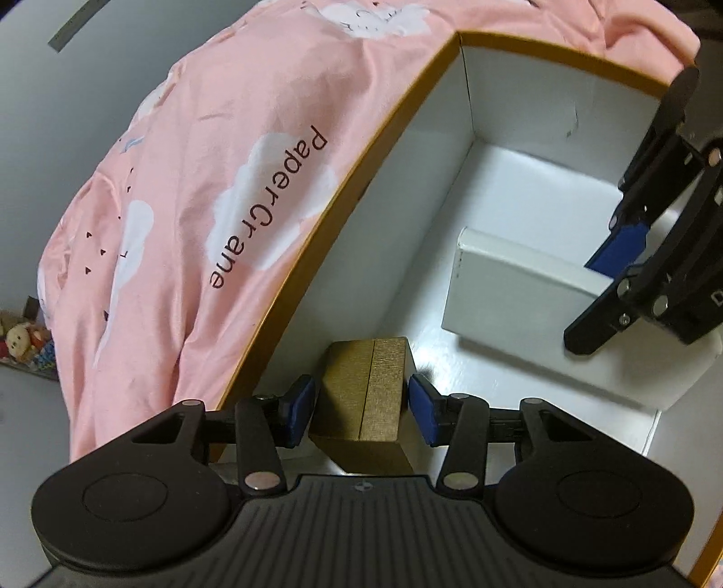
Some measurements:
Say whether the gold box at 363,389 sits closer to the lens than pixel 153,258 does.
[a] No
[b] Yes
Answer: b
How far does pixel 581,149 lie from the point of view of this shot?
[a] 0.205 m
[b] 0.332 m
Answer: a
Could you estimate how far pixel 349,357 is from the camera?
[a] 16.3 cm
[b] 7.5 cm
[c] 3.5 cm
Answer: a
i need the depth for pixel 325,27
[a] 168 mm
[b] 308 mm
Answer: b
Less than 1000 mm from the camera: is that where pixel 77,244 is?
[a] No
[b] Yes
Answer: b
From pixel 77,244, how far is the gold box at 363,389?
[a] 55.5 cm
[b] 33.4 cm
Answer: a
